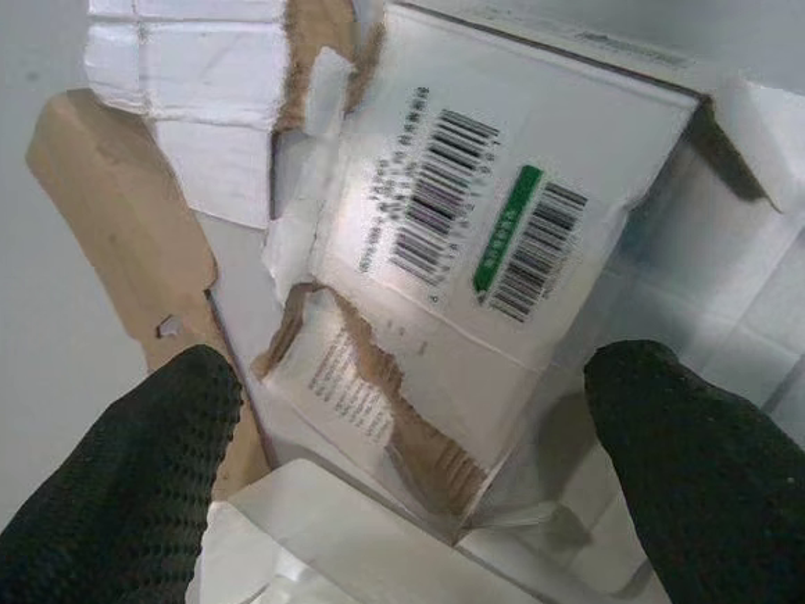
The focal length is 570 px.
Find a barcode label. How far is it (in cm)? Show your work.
Location: (544, 246)
Endpoints: (509, 315), (571, 191)
Span in the image = sqrt((571 - 509)^2 + (315 - 191)^2) = 139 px
Real span: about 2.3 cm
Depth = focal length * real span / span in the image = 570 * 2.3 / 139 = 9.4 cm
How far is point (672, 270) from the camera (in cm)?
9.6
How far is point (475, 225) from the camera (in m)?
0.098
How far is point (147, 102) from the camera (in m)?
0.164
